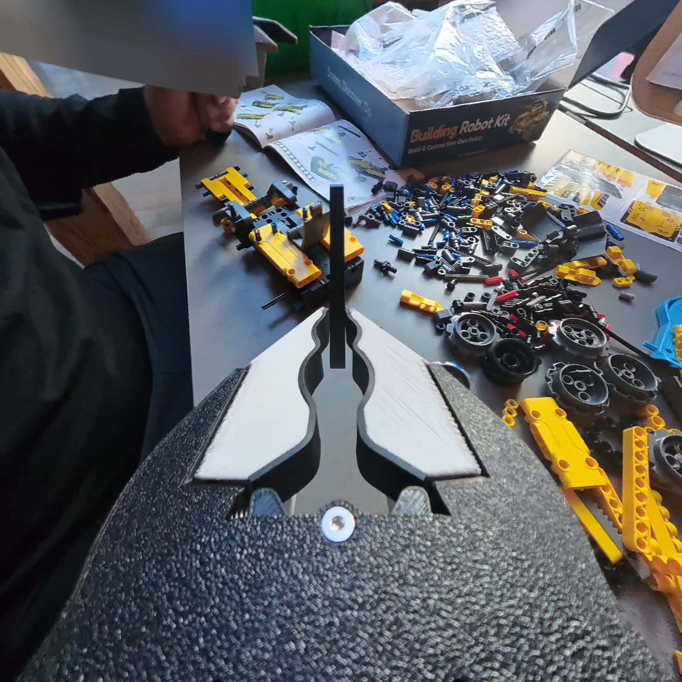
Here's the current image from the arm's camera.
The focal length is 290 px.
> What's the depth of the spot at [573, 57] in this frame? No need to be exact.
The spot at [573, 57] sits 28 centimeters from the camera.
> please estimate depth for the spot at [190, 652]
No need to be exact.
The spot at [190, 652] sits 4 centimeters from the camera.
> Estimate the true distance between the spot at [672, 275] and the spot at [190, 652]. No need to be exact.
The straight-line distance between the spot at [672, 275] and the spot at [190, 652] is 42 centimeters.
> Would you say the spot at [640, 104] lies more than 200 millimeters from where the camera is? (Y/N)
Y
